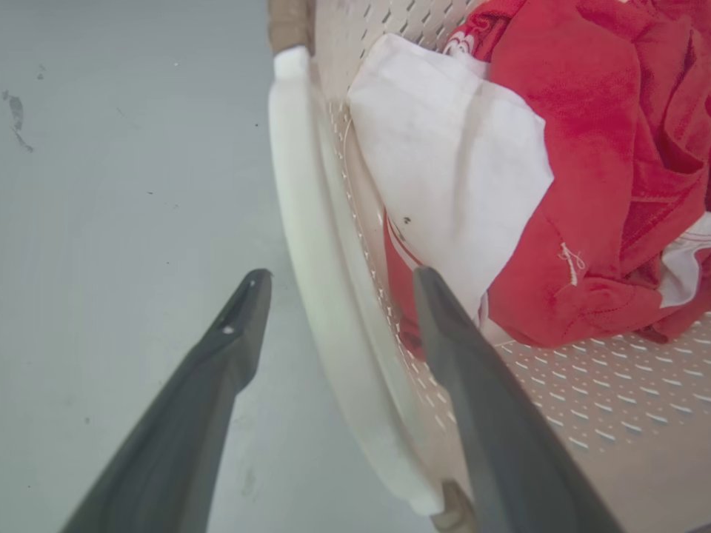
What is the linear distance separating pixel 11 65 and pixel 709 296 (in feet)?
1.568

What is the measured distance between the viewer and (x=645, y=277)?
8.51 inches

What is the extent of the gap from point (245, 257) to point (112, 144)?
0.119m

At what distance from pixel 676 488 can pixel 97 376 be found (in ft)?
1.059

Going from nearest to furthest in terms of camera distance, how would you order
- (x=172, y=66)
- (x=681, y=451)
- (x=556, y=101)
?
1. (x=681, y=451)
2. (x=556, y=101)
3. (x=172, y=66)

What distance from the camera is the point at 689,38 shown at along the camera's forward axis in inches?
7.38

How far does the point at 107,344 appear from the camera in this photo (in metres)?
0.249

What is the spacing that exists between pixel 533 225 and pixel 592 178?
38 millimetres

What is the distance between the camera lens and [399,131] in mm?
195

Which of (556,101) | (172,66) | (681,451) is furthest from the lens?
(172,66)

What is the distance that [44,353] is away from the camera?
25.1 centimetres

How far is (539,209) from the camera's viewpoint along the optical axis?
0.189 metres

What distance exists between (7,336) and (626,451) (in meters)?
0.380

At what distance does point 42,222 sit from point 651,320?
0.395m

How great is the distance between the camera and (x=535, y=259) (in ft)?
0.644

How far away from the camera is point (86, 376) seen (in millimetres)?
250

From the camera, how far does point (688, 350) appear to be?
200mm

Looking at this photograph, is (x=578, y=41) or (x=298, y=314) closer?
(x=578, y=41)

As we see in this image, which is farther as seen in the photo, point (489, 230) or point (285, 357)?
point (285, 357)

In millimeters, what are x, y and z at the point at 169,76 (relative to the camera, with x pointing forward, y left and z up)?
(236, 124, 127)

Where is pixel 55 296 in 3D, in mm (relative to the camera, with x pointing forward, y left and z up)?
(249, 210, -21)

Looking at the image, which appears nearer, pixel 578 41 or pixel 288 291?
pixel 578 41

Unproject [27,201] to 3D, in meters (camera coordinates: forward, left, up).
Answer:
(0.244, 0.230, 0.045)
